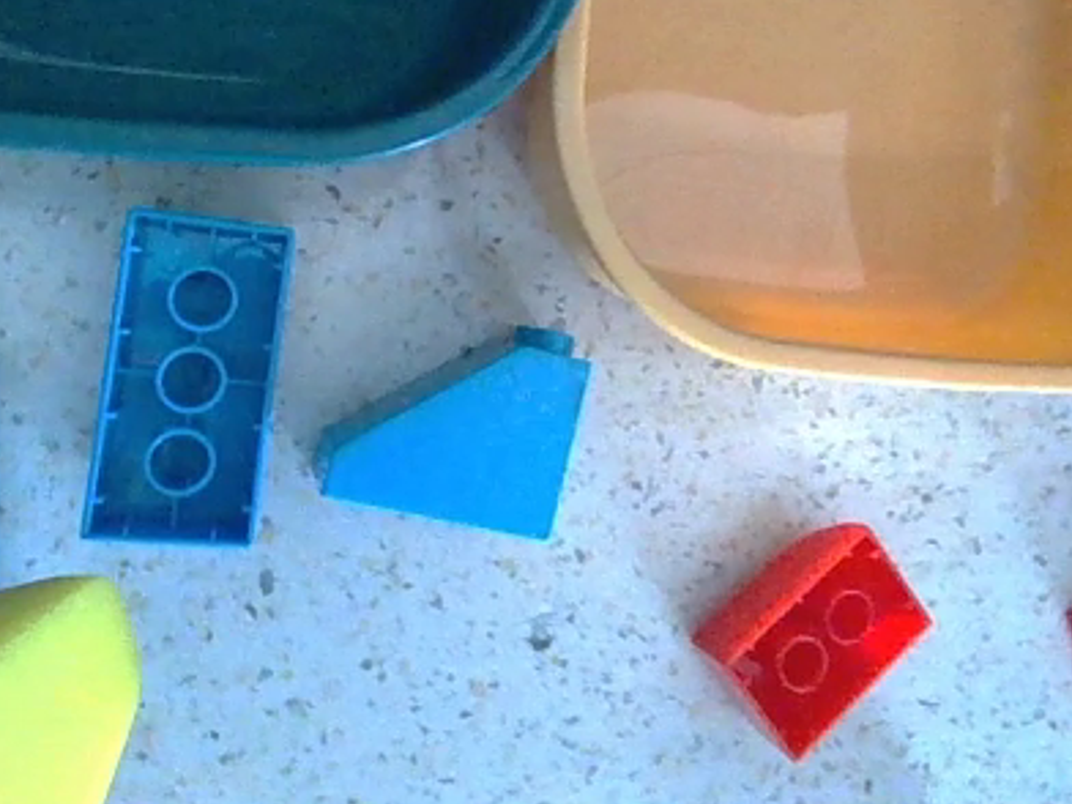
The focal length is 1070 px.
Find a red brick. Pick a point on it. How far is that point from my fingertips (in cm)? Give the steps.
Where the fingertips would meet: pixel (616, 638), depth ≈ 9.3 cm
Red brick: pixel (813, 635), depth ≈ 24.8 cm
Forward = object depth − fingertip depth = 24.8 − 9.3 = 15.5 cm
Right of the fingertips ≈ 4.8 cm
Down from the fingertips ≈ 5.6 cm
Straight-line distance = √(forward² + right² + down²) = √(15.5² + 4.8² + 5.6²) = 17.2 cm
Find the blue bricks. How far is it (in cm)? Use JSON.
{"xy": [187, 378], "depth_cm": 20.8}
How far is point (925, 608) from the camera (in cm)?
28.3
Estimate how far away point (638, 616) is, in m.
0.257
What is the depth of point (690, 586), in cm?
26.2
